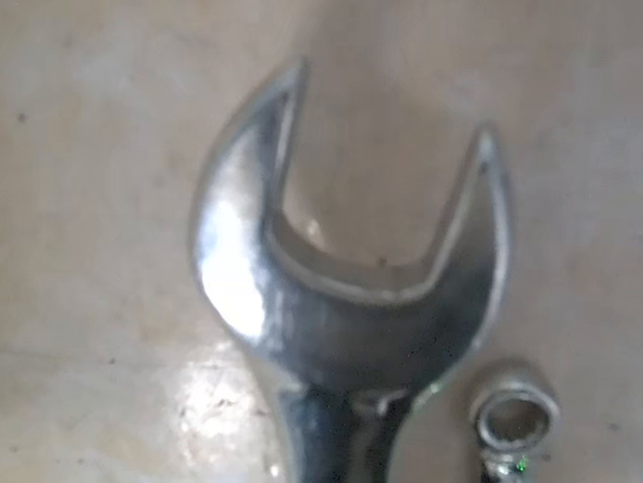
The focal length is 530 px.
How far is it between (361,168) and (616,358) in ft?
0.141

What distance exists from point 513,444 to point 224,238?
0.167 feet

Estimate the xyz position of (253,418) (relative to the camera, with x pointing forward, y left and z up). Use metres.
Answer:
(0.080, 0.011, -0.026)

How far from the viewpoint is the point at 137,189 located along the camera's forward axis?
0.071 metres

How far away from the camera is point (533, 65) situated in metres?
0.064

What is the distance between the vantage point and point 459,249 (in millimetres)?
66

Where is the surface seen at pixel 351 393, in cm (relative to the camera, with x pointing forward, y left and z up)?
(6.5, -0.4, -1.8)

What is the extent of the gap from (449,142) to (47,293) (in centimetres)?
5.9

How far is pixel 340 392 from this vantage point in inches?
2.55

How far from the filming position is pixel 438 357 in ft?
0.213

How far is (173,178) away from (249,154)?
0.042ft

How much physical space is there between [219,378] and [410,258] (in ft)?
0.108

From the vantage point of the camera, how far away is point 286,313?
2.51 inches

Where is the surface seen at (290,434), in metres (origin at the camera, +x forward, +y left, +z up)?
(0.068, 0.004, -0.024)

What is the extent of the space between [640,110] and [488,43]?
1.9cm

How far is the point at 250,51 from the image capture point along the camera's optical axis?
6.6 centimetres

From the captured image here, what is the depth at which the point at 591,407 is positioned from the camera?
0.248 ft

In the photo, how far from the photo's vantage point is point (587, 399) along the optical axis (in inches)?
2.97
